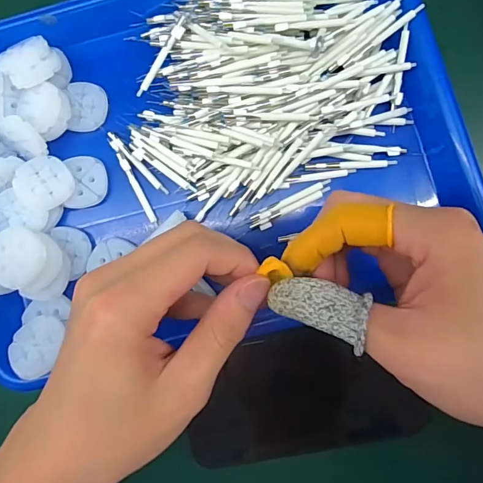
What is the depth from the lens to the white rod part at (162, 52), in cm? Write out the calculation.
Edges: (186, 14), (139, 97)
Physical size across the line of sight ≈ 6.2 cm
Apparent size = √((186 - 139)² + (97 - 14)²) = 95 px
Focal length ≈ 410 px
Distance = focal length × physical size / apparent size = 410 × 6.2 / 95 = 26.8 cm
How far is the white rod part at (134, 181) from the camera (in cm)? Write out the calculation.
Edges: (110, 133), (156, 227)
Physical size across the line of sight ≈ 7.0 cm
Apparent size = √((156 - 110)² + (227 - 133)²) = 105 px
Distance = focal length × physical size / apparent size = 410 × 7.0 / 105 = 27.3 cm
